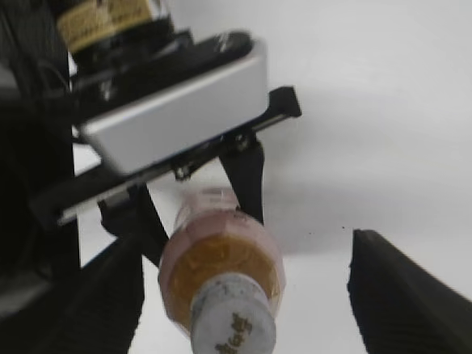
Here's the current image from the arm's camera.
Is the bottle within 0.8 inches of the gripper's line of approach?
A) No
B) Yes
A

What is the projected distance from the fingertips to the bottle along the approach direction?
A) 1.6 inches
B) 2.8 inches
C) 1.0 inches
A

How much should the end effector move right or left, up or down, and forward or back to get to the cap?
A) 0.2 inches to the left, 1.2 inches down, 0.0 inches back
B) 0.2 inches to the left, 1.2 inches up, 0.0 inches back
A

